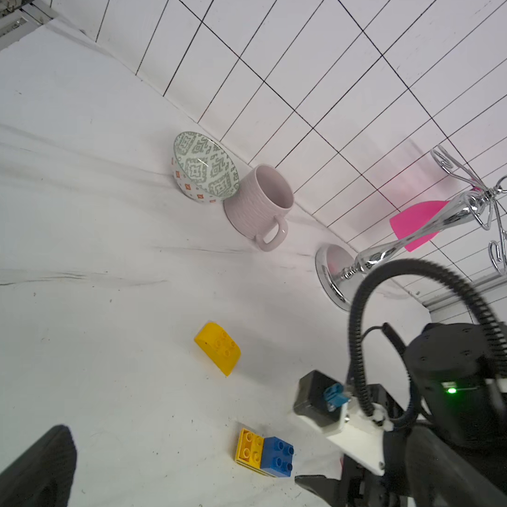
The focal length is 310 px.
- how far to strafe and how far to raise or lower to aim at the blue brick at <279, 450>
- right: 42 millimetres, down: 256 millimetres
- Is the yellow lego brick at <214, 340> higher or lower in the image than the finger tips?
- higher
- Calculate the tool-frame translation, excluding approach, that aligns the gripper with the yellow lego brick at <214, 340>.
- left: 36 millimetres, down: 172 millimetres
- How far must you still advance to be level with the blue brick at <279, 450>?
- 171 millimetres
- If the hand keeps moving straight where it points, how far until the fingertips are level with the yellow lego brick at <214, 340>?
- 253 millimetres
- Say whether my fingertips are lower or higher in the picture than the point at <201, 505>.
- higher
